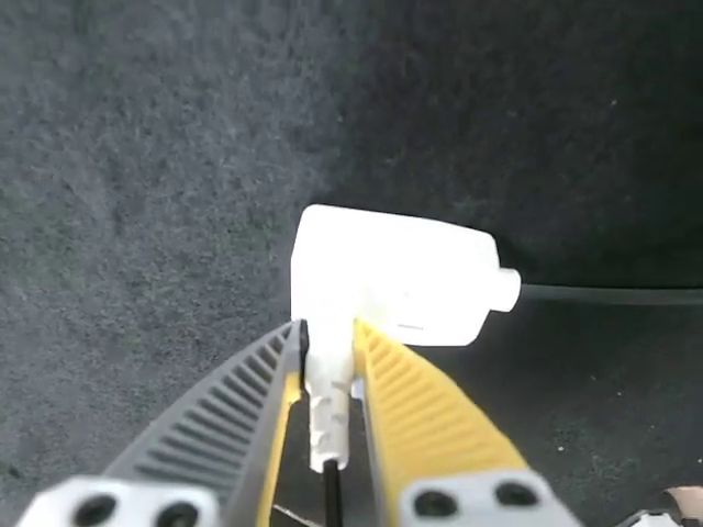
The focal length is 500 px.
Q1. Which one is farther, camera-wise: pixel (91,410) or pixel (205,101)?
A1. pixel (91,410)

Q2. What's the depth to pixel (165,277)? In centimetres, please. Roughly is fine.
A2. 18

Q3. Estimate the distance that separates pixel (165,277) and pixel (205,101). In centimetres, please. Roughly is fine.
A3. 7

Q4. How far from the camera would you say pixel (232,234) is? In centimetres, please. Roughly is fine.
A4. 16

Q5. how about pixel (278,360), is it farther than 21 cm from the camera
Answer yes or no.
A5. no

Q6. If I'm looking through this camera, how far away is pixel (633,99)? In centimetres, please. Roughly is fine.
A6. 13

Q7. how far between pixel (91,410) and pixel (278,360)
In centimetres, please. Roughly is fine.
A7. 16

